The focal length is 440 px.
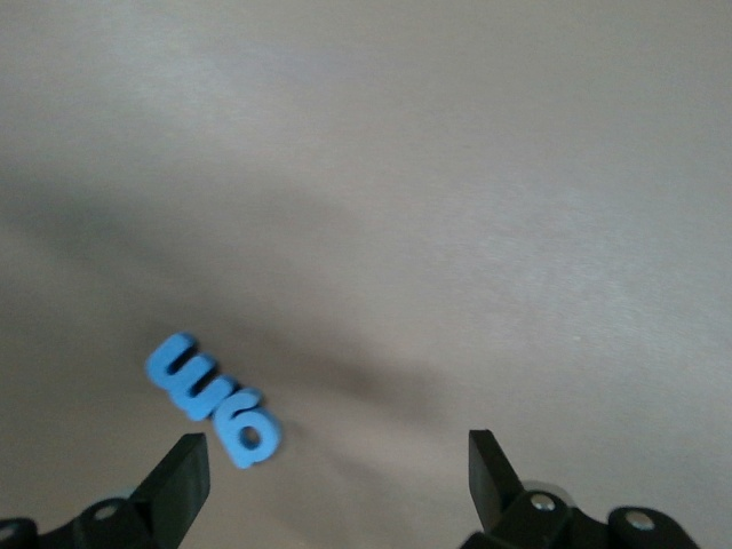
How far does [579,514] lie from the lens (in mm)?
105

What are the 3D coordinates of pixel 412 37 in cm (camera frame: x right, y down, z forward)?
(1.9, -10.4, 19.0)

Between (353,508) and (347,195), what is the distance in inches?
5.78

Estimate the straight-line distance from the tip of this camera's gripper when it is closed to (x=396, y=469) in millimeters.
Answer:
58

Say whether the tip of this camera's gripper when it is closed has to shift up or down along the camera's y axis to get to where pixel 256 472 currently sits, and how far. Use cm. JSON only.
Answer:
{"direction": "down", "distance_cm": 3.3}

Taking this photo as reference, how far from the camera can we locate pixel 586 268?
199 mm

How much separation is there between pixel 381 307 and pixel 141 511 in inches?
4.69

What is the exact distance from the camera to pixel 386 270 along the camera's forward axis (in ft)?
0.65

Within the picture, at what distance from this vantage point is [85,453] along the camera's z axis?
20.7 centimetres

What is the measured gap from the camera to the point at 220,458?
207 millimetres

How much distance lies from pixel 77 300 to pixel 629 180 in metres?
0.26

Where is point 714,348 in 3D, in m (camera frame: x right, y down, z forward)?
(0.159, 0.033, 0.202)

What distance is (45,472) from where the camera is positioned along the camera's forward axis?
0.681ft

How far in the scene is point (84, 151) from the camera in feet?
0.64

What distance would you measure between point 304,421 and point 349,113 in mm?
141

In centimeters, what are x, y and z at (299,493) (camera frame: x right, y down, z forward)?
(-3.3, 10.3, 20.8)

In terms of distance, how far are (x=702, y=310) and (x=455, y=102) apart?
147mm

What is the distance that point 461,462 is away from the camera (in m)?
0.21

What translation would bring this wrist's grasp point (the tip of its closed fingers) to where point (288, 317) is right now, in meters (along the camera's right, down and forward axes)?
(-0.025, -0.041, 0.037)

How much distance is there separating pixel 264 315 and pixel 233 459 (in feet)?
0.22

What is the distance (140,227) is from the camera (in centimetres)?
19.8

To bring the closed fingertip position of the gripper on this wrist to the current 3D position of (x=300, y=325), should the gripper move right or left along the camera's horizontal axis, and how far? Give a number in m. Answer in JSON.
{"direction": "left", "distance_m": 0.020}
